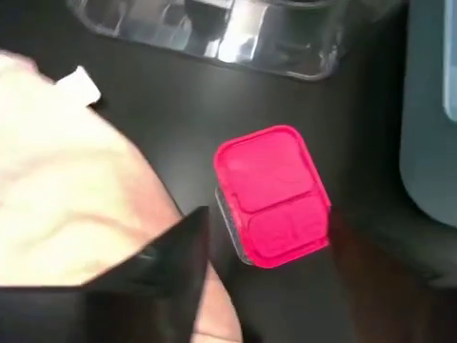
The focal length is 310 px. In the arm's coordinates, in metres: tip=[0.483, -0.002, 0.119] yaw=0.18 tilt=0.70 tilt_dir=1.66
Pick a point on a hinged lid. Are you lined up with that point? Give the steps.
Hinged lid: pixel (271, 194)
Going straight down, the gripper lands at: (264, 233)
Error right in the picture ≈ 0.004 m
Error up in the picture ≈ 0.019 m
Picture right, in the arm's axes = (cos(yaw), sin(yaw)) = (cos(0.18), sin(0.18)) = (0.984, 0.179)
Picture up, in the arm's axes = (-sin(yaw), cos(yaw)) = (-0.179, 0.984)
Move = error right × picture right + error up × picture up = 0.004 × (0.984, 0.179) + 0.019 × (-0.179, 0.984) = (0.001, 0.019) m
Target = tip + move = (0.483, -0.002) + (0.001, 0.019) = (0.484, 0.017) m
Length of the move = √(0.001² + 0.019²) = 0.019 m
Lined up (within 0.02 m)? 0.019 < 0.02, so yes
